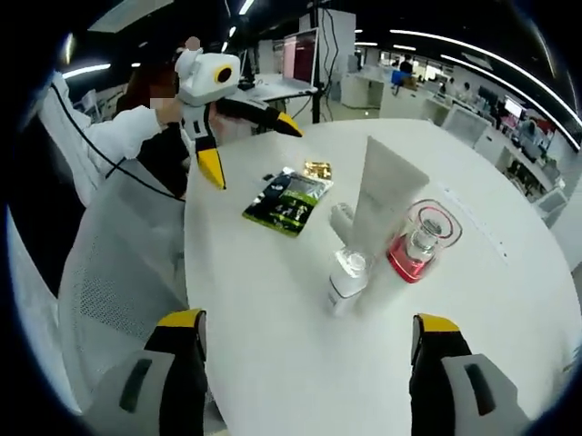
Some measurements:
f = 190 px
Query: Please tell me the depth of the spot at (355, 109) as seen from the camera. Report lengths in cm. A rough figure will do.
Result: 331
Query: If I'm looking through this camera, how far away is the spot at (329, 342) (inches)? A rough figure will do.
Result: 8
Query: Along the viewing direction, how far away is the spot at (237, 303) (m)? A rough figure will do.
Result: 0.24
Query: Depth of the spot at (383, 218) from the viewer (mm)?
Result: 147
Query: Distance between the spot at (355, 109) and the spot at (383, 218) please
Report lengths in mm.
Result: 4098
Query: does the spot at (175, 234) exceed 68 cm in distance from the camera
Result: No.
